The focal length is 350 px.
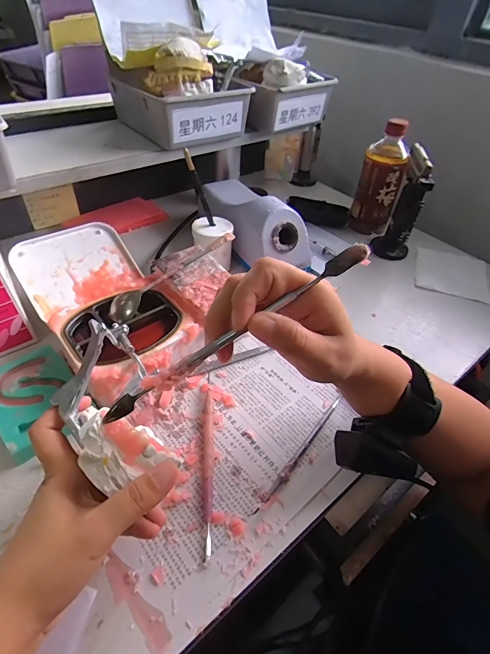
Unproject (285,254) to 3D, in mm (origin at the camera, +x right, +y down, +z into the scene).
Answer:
(56, -101, 490)

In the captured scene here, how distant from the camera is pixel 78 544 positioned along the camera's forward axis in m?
0.19

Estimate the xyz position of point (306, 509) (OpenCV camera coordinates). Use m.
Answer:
(0.052, 0.153, 0.296)

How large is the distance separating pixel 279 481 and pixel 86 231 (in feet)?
1.21

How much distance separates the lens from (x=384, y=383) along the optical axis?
26.8 centimetres

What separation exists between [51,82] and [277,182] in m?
0.48

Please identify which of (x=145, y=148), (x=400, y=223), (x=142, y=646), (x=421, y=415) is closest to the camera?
(x=142, y=646)

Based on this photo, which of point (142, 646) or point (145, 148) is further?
point (145, 148)

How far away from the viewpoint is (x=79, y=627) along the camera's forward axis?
235mm

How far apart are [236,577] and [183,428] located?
0.427 feet

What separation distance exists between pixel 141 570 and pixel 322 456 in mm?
174

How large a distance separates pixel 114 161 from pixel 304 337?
38.7cm

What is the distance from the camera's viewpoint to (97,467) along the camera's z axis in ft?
0.70

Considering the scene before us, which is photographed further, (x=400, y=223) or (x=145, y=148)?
(x=400, y=223)

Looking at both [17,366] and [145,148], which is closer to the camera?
[17,366]

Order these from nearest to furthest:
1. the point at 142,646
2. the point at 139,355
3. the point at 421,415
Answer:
the point at 142,646
the point at 421,415
the point at 139,355

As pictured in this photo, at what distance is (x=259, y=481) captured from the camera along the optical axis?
0.31 m

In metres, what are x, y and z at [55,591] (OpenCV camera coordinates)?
(-0.099, 0.138, 0.184)

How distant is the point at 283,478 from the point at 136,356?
0.17 metres

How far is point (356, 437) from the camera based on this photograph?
0.951 feet

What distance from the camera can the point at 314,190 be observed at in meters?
0.79

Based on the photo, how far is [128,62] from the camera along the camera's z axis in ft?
1.54

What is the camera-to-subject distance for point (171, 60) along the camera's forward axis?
43.9cm
